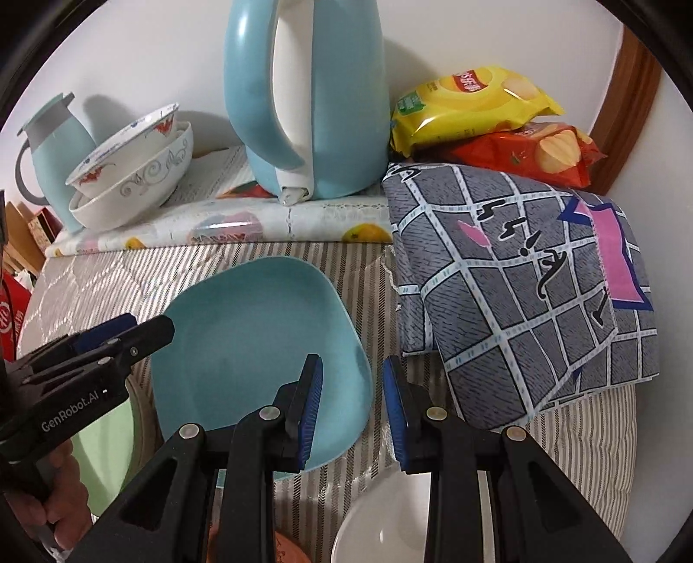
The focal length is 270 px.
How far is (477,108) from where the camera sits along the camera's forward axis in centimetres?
18.3

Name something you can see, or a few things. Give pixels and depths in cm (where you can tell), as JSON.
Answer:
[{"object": "tilted blue kettle", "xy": [303, 95], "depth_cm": 14.6}, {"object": "teal jug", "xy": [52, 147]}, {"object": "folded grey checked cloth", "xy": [529, 277], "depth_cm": 15.3}, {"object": "brown dish", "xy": [290, 550]}, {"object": "white bowl", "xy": [381, 529]}, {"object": "green square plate", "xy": [100, 438]}]

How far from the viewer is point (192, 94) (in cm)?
23.9

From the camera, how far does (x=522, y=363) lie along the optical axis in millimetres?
106

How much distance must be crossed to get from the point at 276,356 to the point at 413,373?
90 mm

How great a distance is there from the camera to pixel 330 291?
16.3 cm

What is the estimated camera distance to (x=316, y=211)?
198 mm

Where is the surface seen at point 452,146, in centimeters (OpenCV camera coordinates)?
(10.2, -15.0, 22.6)

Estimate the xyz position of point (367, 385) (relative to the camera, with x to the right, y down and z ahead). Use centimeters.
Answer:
(0.8, 4.9, 13.7)

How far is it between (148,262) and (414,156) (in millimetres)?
298

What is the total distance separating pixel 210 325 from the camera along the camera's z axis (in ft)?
0.55

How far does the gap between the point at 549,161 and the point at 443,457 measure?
0.723 feet

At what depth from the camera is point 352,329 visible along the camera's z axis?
0.15 meters

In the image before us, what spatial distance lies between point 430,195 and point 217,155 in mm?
314

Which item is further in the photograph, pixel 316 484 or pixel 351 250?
pixel 351 250

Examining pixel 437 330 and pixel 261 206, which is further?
pixel 261 206

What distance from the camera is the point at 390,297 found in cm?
19.6
